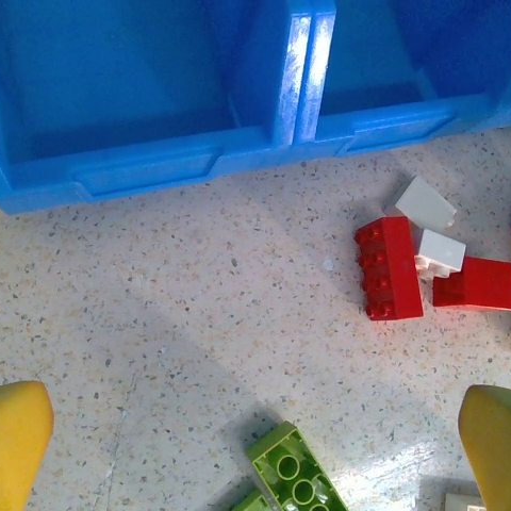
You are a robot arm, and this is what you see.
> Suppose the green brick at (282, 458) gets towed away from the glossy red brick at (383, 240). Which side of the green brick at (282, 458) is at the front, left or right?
Left
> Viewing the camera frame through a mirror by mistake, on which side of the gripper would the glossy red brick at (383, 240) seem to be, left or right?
Left
